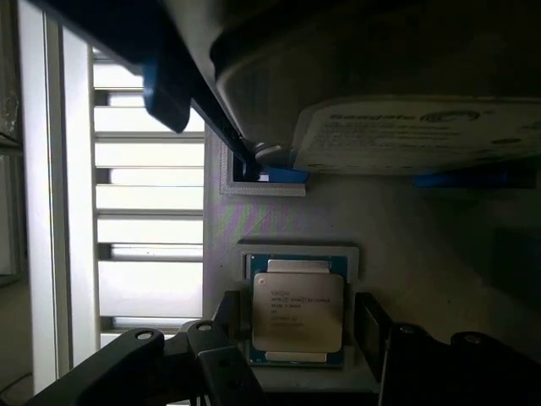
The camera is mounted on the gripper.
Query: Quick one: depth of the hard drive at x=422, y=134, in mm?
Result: Estimated at 62 mm.
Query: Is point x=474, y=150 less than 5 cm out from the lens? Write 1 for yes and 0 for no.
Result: 0
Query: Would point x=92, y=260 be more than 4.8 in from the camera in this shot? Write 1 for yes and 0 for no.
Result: 1
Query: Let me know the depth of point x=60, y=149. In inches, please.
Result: It's 6.9 in away.
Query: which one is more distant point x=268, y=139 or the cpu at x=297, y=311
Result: The cpu at x=297, y=311 is deeper.
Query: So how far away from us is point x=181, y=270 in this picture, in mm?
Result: Roughly 176 mm from the viewpoint.
